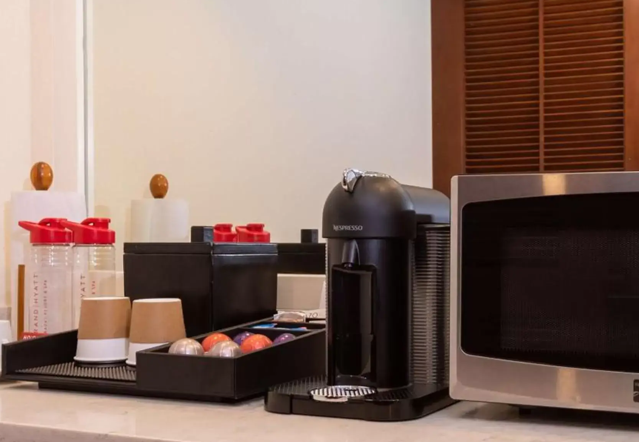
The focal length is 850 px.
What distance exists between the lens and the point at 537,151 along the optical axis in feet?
4.33

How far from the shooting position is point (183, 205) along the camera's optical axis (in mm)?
1718

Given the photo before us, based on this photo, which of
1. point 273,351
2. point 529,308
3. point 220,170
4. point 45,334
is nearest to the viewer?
point 529,308

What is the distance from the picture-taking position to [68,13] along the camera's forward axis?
5.83ft

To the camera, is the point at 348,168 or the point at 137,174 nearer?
the point at 348,168

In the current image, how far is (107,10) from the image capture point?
1.80m

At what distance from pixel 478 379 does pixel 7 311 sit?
3.52ft

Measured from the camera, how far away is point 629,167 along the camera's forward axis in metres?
1.24

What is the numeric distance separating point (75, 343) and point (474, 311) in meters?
0.68

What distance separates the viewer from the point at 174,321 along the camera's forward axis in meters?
1.24

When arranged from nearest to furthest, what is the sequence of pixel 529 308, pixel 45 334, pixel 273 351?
pixel 529 308 → pixel 273 351 → pixel 45 334

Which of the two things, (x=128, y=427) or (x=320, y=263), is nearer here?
(x=128, y=427)

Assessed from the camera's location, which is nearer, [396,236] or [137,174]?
[396,236]

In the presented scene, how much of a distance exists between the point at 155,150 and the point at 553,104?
32.1 inches

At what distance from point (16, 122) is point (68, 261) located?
0.43 metres

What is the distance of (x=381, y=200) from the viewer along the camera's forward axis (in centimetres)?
104

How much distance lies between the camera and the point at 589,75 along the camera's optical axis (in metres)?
1.28

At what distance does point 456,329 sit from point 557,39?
0.59 metres

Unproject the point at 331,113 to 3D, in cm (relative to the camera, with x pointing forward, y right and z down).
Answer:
(156, 2, -19)

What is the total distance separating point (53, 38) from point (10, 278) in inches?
19.4

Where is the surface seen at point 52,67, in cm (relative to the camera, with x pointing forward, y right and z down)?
(178, -53, -31)

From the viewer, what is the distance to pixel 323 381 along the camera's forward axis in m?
1.12

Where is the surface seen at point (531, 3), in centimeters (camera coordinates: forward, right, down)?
(135, 34, -35)
